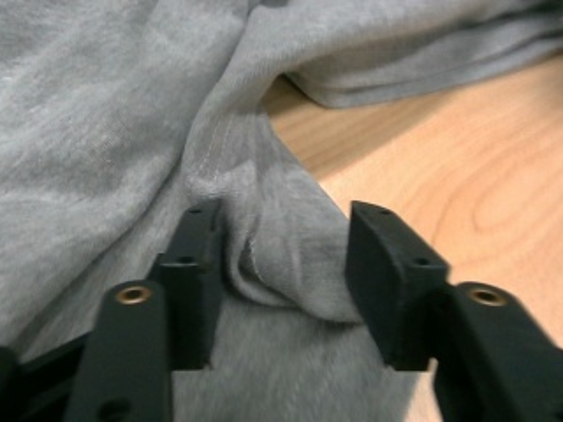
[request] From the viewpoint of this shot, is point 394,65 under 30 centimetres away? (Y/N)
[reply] Y
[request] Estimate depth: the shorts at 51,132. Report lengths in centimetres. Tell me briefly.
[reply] The shorts at 51,132 sits 9.6 centimetres from the camera.
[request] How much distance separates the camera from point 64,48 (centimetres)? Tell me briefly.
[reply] The camera sees point 64,48 at a depth of 12.1 centimetres.
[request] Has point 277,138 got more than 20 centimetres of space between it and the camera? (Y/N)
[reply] N
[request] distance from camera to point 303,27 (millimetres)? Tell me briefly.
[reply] From where the picture was taken, point 303,27 is about 121 millimetres away.
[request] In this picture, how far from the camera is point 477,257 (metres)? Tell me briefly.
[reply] The estimated depth of point 477,257 from the camera is 0.126 metres.
